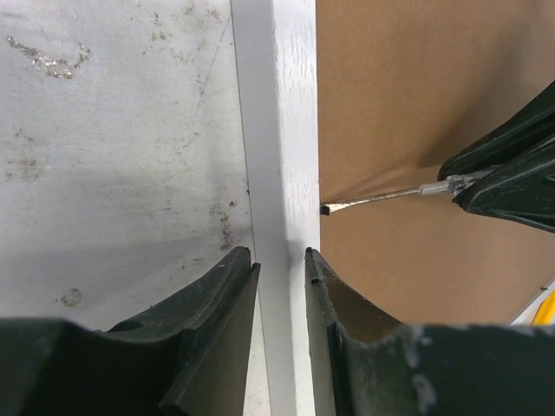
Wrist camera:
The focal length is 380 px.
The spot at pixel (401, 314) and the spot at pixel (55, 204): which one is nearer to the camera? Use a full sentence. The nearer to the camera, of the spot at pixel (401, 314) and the spot at pixel (55, 204), is the spot at pixel (55, 204).
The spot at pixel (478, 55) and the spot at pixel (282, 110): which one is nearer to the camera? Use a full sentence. The nearer to the camera, of the spot at pixel (478, 55) and the spot at pixel (282, 110), is the spot at pixel (282, 110).
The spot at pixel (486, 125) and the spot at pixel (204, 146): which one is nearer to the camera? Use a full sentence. The nearer to the camera, of the spot at pixel (486, 125) and the spot at pixel (204, 146), is the spot at pixel (204, 146).
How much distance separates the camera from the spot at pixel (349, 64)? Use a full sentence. Measured from the camera, the spot at pixel (349, 64) is 153 mm away.
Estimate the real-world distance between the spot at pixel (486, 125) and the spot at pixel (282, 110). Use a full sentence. The vector from the spot at pixel (486, 125) to the spot at pixel (282, 110) has a length of 166 mm.
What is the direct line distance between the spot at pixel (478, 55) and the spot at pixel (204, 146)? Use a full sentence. The 3D distance between the spot at pixel (478, 55) and the spot at pixel (204, 146) comes to 164 mm.
